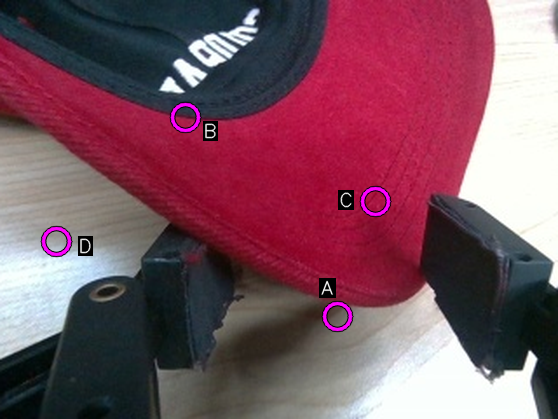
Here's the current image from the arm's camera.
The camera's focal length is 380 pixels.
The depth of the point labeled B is 0.11 meters.
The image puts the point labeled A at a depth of 0.12 meters.
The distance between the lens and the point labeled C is 0.12 meters.
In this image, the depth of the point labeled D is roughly 0.12 meters.
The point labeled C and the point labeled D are 0.10 meters apart.
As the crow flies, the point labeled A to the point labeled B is 0.08 meters.
